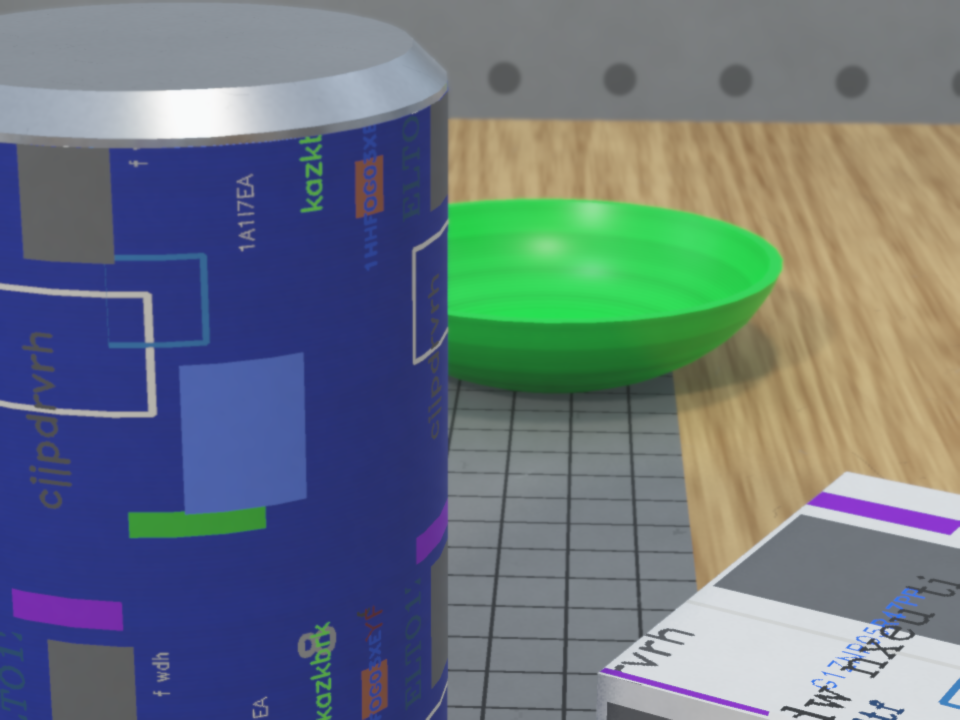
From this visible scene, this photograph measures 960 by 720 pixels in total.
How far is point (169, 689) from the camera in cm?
24.1

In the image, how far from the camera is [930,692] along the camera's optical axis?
30.3 cm

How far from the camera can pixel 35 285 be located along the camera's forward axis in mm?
228

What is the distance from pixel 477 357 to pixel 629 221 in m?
0.099

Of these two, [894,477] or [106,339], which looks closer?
[106,339]

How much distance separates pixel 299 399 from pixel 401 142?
30 mm

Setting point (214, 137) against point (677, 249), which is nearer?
point (214, 137)

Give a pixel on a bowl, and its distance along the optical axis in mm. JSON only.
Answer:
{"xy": [594, 281], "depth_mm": 561}

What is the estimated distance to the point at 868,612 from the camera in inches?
12.91

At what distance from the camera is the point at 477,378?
49.4 centimetres

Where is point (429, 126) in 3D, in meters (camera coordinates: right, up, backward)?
(-0.006, 0.026, -0.243)

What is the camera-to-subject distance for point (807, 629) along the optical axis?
1.057ft

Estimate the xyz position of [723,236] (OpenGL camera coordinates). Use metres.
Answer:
(0.061, 0.031, -0.546)

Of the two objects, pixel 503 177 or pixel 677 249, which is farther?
pixel 503 177

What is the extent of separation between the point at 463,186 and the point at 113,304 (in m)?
0.475

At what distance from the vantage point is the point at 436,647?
0.872ft

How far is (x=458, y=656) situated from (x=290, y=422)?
148mm

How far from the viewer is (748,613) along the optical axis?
0.327m
